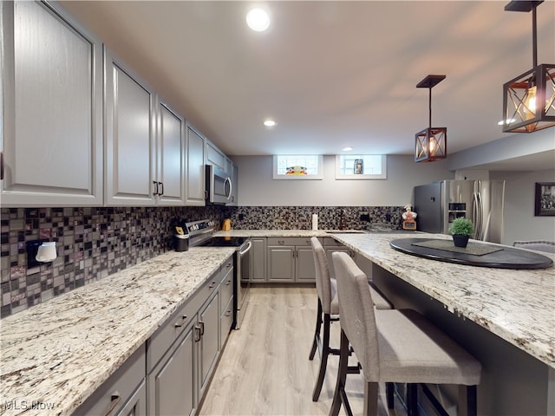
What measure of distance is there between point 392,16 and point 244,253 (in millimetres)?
2366

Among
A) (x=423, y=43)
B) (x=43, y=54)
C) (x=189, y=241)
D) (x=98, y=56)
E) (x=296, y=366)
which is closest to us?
(x=43, y=54)

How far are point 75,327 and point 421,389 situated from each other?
180 cm

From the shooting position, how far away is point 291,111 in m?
2.24

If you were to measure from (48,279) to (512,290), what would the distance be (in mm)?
1967

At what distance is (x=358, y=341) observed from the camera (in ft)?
3.11

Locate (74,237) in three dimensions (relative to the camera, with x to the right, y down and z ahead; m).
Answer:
(-1.13, 0.17, 1.23)

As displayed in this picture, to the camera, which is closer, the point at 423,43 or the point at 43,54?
the point at 43,54

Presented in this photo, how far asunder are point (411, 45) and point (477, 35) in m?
0.33

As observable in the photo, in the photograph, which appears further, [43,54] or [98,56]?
[98,56]

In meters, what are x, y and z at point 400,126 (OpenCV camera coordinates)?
(1.48, -0.98, 2.68)

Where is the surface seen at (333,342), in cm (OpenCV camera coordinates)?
(57, 136, 225)

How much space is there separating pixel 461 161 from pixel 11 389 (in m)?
5.29

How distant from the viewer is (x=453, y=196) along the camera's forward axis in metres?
3.40

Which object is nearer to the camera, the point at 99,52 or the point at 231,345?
the point at 99,52

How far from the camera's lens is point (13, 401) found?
0.50m

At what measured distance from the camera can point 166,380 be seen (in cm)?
101

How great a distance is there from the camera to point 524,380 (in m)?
0.82

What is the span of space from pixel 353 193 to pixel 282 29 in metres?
3.45

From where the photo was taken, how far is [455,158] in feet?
13.3

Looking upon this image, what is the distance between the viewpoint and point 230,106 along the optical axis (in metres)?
2.14

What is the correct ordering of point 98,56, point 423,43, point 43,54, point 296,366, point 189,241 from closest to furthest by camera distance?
point 43,54 < point 98,56 < point 423,43 < point 296,366 < point 189,241

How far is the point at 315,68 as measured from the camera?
1.54 meters
